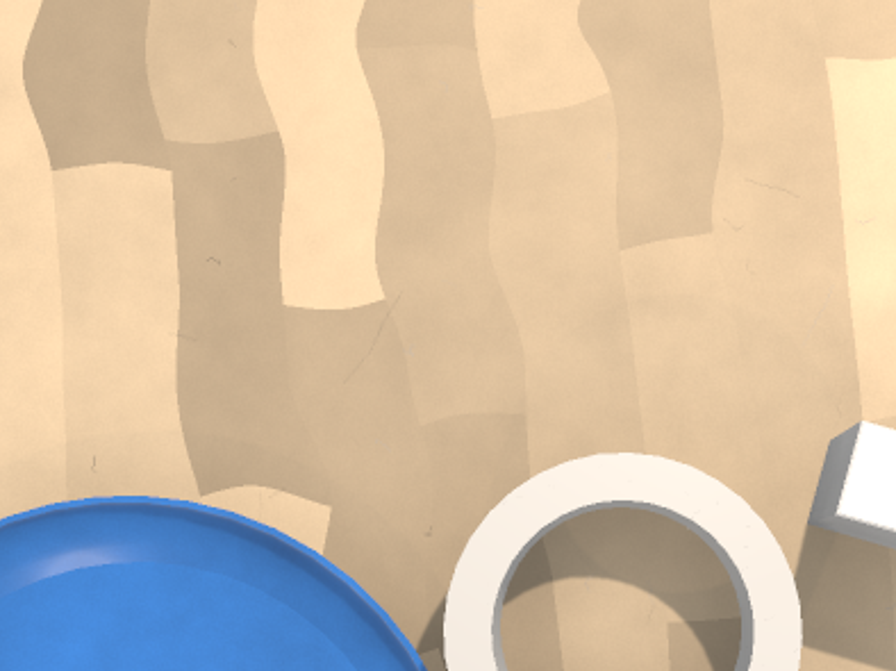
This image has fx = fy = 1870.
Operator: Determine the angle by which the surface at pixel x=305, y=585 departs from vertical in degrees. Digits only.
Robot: 58
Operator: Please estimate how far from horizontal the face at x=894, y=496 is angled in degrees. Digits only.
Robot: 0
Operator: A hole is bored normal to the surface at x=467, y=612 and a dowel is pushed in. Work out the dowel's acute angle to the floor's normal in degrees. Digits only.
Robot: 0
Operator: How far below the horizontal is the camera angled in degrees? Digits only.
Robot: 81
